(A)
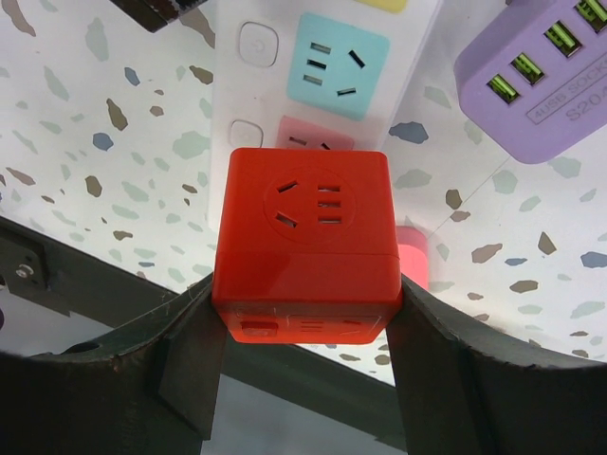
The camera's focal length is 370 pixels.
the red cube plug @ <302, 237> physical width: 6 centimetres
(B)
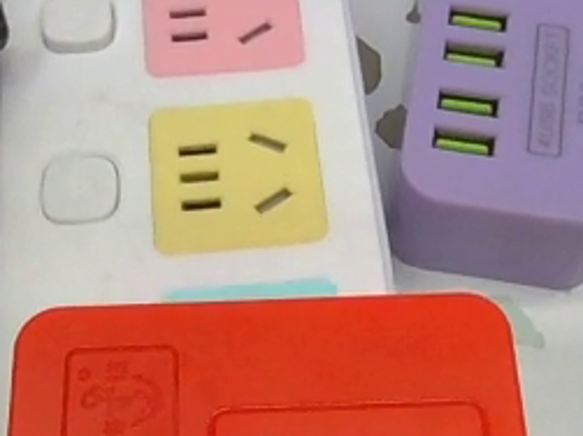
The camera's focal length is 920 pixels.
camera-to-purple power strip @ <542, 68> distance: 18 centimetres
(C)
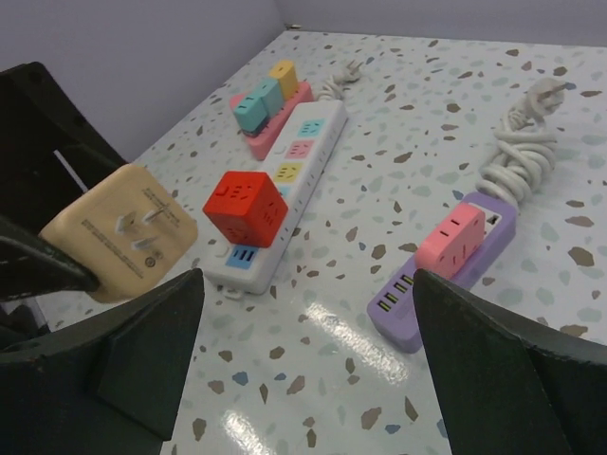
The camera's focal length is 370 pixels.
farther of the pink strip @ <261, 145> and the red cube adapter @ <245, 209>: The pink strip
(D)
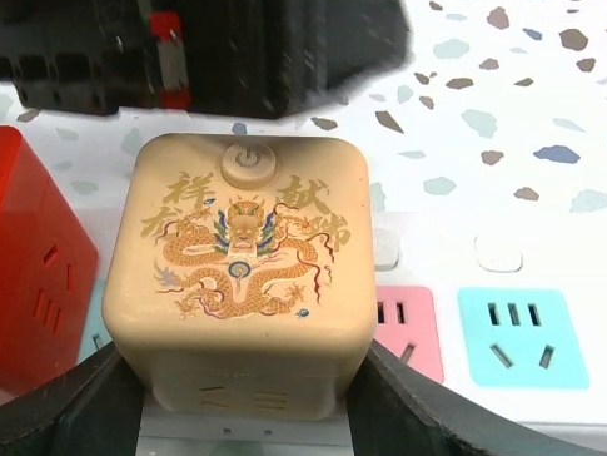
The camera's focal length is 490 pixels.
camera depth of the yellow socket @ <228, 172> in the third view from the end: 17 centimetres
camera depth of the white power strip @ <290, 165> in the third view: 48 centimetres
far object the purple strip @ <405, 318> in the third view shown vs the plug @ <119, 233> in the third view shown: The purple strip
